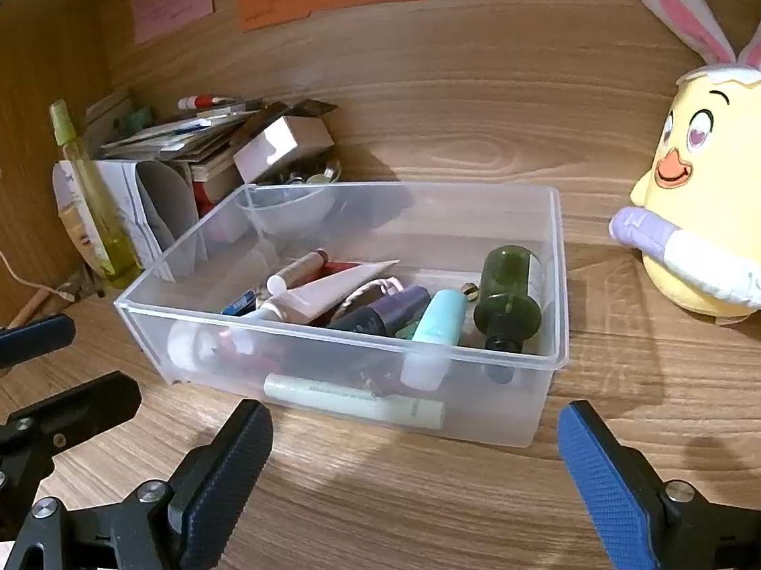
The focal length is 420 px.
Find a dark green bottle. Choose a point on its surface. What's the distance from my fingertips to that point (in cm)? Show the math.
Where the fingertips would meet: at (415, 412), depth ~ 12.9 cm
Dark green bottle: at (507, 315), depth ~ 23.3 cm
Ahead = object depth - fingertip depth = 23.3 - 12.9 = 10.4 cm
Right of the fingertips ~ 5.3 cm
Down from the fingertips ~ -2.7 cm
Straight-line distance = sqrt(ahead**2 + right**2 + down**2) = sqrt(10.4**2 + 5.3**2 + (-2.7)**2) = 12.0 cm
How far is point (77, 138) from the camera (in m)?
0.285
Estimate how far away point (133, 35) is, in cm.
36.4
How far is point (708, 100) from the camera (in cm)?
18.4
